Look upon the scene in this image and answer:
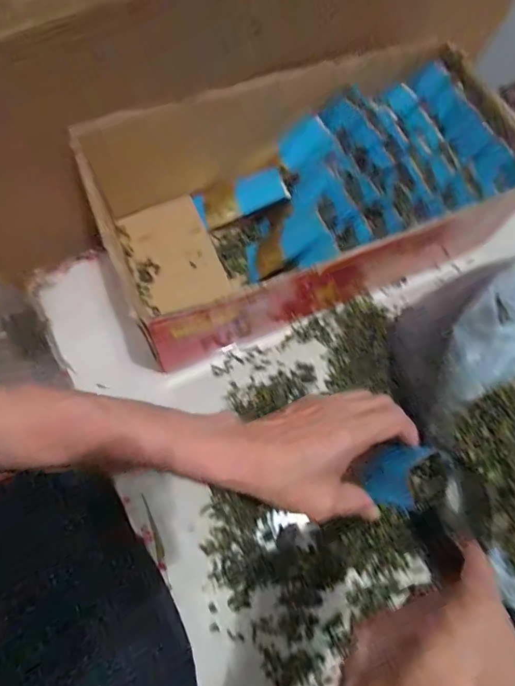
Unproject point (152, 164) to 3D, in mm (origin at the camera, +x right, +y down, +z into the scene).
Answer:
(-121, -206, 463)

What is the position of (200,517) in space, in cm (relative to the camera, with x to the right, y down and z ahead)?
(-5.6, 17.3, 40.7)

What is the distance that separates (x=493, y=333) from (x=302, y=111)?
13.32 inches

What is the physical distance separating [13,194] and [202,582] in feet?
1.41

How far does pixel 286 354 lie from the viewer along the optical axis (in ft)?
1.56

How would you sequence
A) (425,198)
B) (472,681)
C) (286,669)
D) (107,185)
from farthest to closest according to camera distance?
(107,185) > (425,198) > (286,669) > (472,681)

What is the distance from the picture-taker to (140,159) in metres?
0.45

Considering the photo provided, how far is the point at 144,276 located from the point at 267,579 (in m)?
0.35

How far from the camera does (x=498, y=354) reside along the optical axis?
353mm

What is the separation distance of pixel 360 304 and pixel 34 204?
386 mm

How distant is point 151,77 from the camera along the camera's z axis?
37.0 cm

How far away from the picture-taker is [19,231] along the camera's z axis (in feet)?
1.46

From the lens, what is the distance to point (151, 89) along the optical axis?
38.2cm

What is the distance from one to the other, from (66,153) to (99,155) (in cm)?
3.3

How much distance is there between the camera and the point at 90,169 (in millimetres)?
434

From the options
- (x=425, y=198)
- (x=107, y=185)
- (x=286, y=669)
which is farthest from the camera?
(x=107, y=185)

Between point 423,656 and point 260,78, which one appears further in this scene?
point 260,78

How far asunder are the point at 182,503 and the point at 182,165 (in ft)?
1.25

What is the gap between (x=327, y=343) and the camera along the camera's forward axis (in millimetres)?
482

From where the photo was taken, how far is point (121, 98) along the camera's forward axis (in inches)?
14.83

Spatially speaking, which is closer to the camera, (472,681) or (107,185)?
(472,681)

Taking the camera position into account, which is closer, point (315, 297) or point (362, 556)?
point (362, 556)

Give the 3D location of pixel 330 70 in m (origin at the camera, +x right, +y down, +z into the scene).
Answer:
(0.083, -0.308, 0.453)
